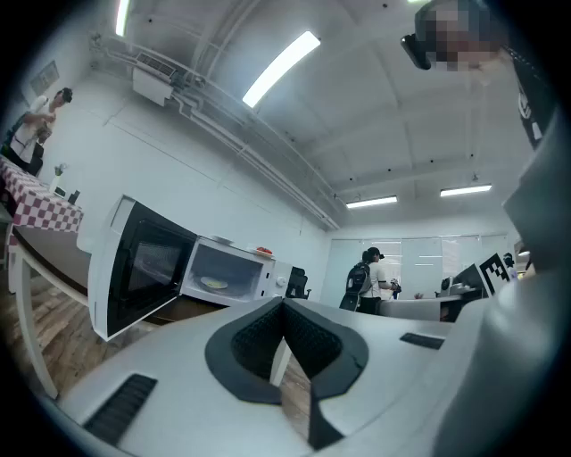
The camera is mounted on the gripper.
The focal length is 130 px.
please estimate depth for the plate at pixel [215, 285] It's 20.5in away.
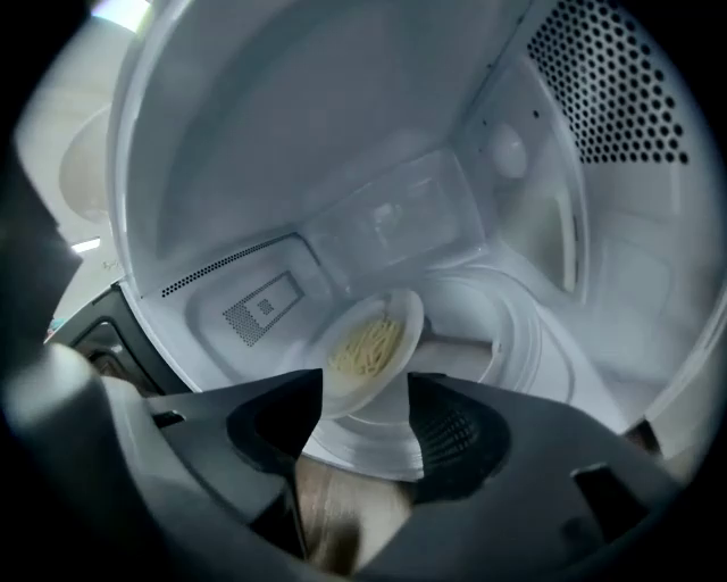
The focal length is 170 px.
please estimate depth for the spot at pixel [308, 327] It's 10.0in away.
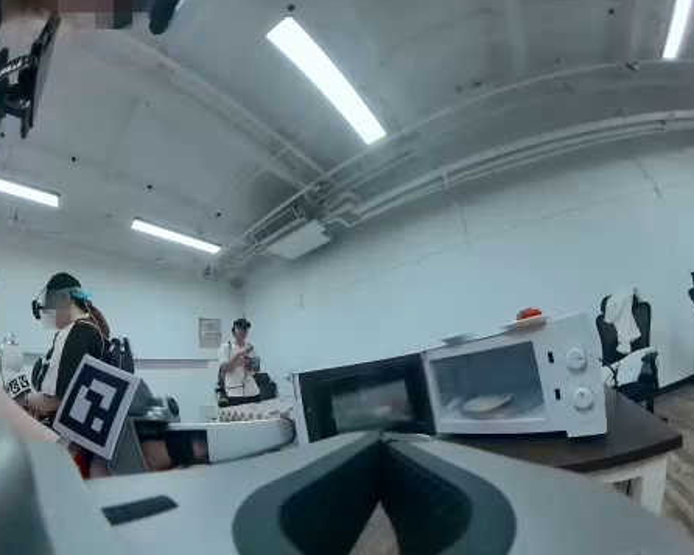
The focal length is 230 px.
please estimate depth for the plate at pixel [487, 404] It's 19.0in away.
